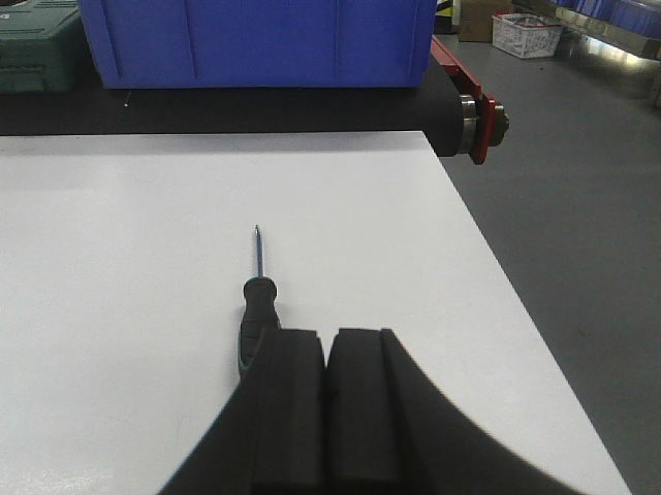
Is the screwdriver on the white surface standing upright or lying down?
Lying down
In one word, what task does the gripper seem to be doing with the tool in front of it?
Grasping
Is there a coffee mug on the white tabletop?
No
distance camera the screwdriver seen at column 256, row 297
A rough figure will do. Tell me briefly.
About 363 mm from the camera.
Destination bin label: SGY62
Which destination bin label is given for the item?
The destination bin label is SGY62.
